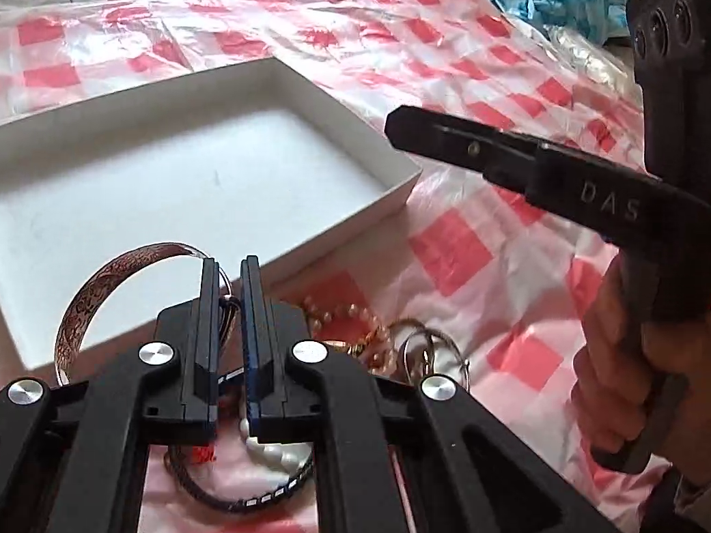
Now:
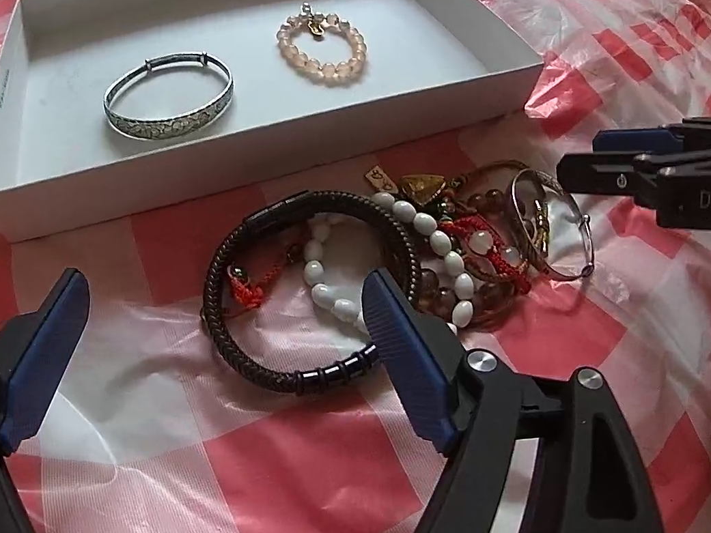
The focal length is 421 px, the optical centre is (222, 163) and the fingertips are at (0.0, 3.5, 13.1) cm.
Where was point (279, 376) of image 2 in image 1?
[229, 504]
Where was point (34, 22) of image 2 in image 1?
out of view
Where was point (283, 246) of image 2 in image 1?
[224, 404]
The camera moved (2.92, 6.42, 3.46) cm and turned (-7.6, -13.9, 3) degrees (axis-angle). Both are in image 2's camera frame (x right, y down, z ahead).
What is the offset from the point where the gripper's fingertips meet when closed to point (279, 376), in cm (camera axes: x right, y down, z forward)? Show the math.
In image 1: (229, 504)
Lens distortion: large, but it mostly cancels out here
With the camera's turn undone = (229, 504) rotated by (7.6, 13.9, -3) degrees = (344, 427)
Shift in x = 344 - 279 = 65 px
Pixels from centre = 344 - 222 = 122 px
Depth = (focal length · move right - pixels from centre · move ahead) / shift = (421 · 2.92 - 122 · 3.46) / 65 = (1229.32 - 422.12) / 65 = 807.2 / 65 = 12.4 cm
Right of the camera ≈ 1.9 cm
Down from the camera ≈ 6.9 cm
From the fingertips = (right, down, depth) - fingertips = (1.9, 6.9, 12.4) - (0.0, 3.5, 13.1) = (1.9, 3.4, -0.7) cm
If I closed now, would that point be between the fingertips? no
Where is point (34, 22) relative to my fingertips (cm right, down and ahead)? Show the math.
In image 1: out of view, so can't triangulate
Depth ≈ 27.1 cm
Right of the camera ≈ -13.6 cm
Down from the camera ≈ -10.2 cm
From the fingertips = (right, down, depth) - fingertips = (-13.6, -10.2, 27.1) - (0.0, 3.5, 13.1) = (-13.6, -13.7, 14.0) cm
If I closed now, would that point be between the fingertips? no
